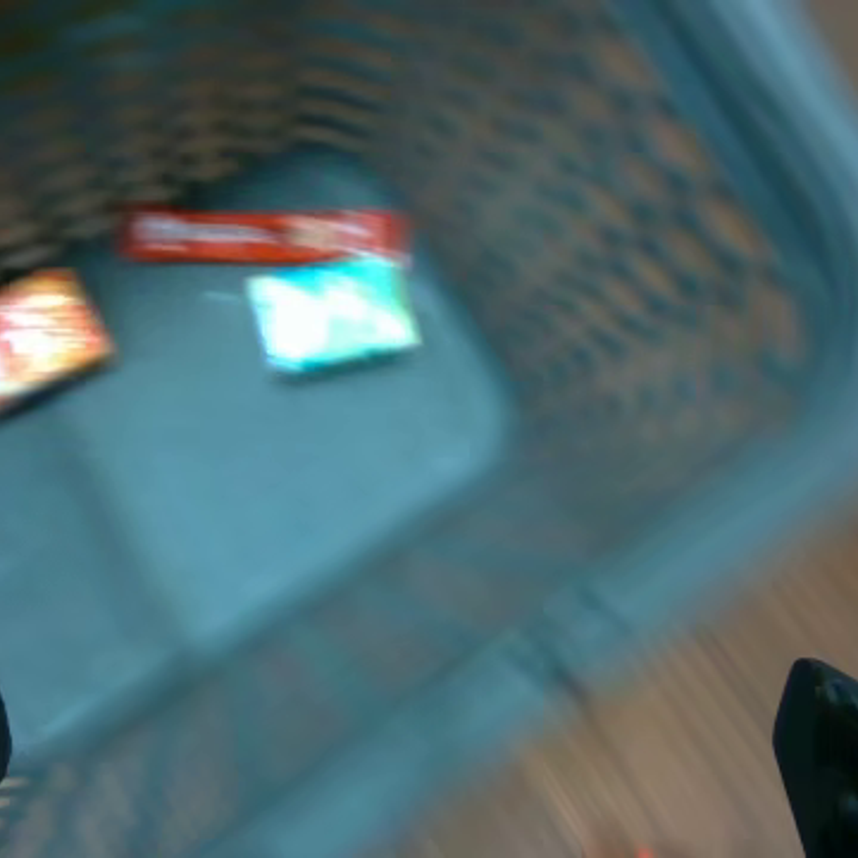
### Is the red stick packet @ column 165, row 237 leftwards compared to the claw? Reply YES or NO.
YES.

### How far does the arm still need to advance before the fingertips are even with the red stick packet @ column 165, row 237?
Approx. 35.8 cm.

